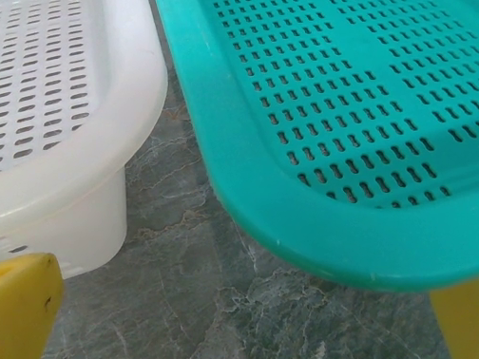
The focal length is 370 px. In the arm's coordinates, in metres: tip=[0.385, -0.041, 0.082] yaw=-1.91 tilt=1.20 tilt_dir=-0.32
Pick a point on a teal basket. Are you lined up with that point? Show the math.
Teal basket: pixel (354, 244)
Where the gripper would land if it went straight down: (245, 271)
Offset right in the image: about 0.020 m
Offset up in the image: about -0.010 m (measured in the arm's xy plane; from this camera angle, the point appears above the landing spot)
Image right, in the arm's axes = (cos(yaw), sin(yaw)) = (cos(-1.91), sin(-1.91)) = (-0.333, -0.943)
Image up, in the arm's axes = (-sin(yaw), cos(yaw)) = (0.943, -0.333)
Move = offset right * image right + offset up * image up = 0.020 * (-0.333, -0.943) + (-0.010) * (0.943, -0.333) = (-0.016, -0.016) m
Target = tip + move = (0.385, -0.041) + (-0.016, -0.016) = (0.369, -0.057) m
Distance to move = sqrt((-0.016)^2 + (-0.016)^2) = 0.023 m
Lined up (within 0.02 m)? 0.023 >= 0.02, so no
